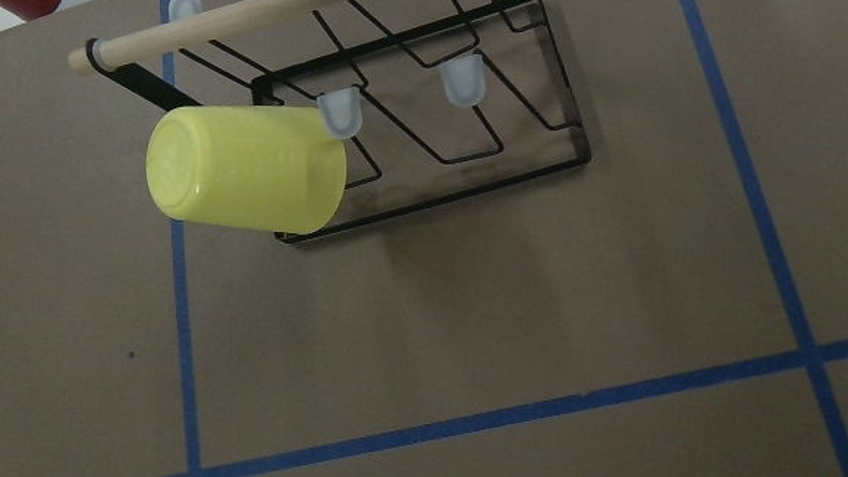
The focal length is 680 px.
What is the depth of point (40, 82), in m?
0.585
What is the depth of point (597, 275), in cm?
43.7
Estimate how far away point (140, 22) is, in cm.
57.7
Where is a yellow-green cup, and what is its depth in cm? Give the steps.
Pixel: (251, 168)
Endpoints: (148, 170), (345, 170)
Size in pixels = 345 - 148 = 197 px
Real size ~ 10.1 cm
Depth = focal length * real size / size in pixels = 680 * 10.1 / 197 = 34.9 cm
